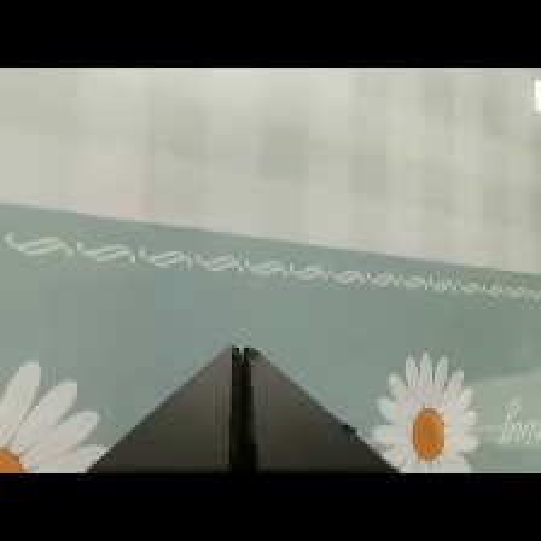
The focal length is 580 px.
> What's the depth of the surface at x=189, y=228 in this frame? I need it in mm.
337
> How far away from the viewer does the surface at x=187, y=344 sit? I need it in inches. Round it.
13
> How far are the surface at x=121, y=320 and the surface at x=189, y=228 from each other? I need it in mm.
67
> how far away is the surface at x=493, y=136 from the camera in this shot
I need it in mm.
513
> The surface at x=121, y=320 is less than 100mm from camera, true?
no
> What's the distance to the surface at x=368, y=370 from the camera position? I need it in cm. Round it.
41
